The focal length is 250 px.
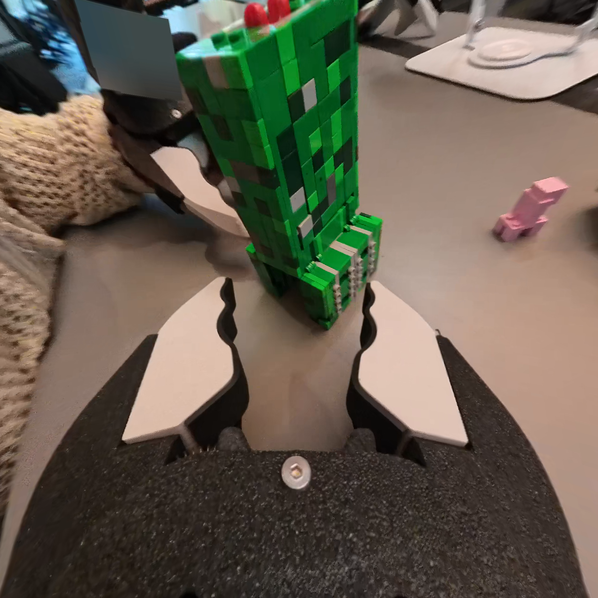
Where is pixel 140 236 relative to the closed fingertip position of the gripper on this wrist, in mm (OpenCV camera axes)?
(-178, -60, 138)

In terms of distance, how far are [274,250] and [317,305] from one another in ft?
0.144

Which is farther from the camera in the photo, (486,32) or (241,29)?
(486,32)

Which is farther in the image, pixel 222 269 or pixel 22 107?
pixel 22 107

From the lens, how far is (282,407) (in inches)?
6.11

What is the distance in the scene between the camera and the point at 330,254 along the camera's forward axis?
5.91 inches

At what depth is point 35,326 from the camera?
0.203 m

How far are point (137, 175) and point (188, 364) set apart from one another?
246 millimetres

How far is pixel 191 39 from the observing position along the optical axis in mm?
594

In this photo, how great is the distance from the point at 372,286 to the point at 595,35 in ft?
1.785

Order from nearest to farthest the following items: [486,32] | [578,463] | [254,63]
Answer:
[254,63]
[578,463]
[486,32]

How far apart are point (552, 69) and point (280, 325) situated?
17.67 inches

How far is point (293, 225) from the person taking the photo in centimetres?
11.8

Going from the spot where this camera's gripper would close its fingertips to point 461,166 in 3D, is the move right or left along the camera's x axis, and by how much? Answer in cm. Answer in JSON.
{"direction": "right", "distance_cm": 15.9}

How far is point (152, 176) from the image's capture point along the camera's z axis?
18.6 cm

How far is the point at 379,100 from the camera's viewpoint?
351 millimetres

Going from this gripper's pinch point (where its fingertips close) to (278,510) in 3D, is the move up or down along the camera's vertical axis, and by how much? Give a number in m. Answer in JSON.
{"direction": "down", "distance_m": 0.047}

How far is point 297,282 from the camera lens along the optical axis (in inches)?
8.06

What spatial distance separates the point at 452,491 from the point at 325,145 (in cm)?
12.4

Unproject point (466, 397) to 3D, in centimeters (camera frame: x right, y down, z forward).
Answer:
(4.5, 2.7, 6.8)

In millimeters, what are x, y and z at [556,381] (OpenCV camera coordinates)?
(140, 45, 136)

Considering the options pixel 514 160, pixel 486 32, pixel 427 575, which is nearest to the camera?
pixel 427 575

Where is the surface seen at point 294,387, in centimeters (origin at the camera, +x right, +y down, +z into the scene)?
(-0.3, 5.7, 16.0)

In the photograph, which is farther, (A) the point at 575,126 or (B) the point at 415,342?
(A) the point at 575,126

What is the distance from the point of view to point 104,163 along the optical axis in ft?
0.804

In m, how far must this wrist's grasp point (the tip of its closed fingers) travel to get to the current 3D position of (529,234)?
0.183

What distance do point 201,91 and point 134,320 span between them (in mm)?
191
